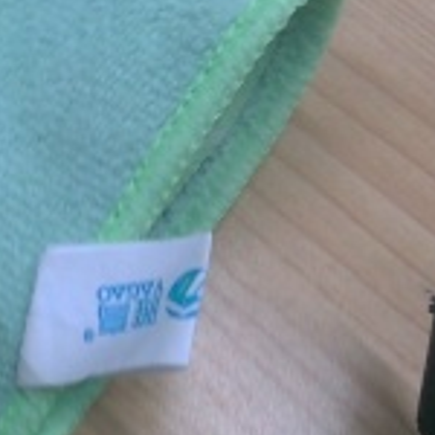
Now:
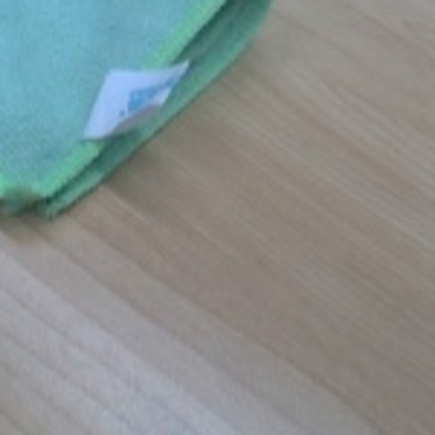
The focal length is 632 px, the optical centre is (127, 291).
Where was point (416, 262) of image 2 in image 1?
out of view
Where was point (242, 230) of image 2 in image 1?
out of view
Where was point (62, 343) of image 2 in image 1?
out of view
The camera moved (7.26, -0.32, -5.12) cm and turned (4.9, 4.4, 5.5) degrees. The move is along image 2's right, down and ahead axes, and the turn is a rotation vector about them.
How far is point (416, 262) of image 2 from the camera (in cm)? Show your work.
In image 1: out of view, so can't triangulate
Depth by eye ≈ 18.4 cm
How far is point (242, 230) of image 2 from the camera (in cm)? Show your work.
In image 1: out of view, so can't triangulate
Depth by eye ≈ 18.8 cm
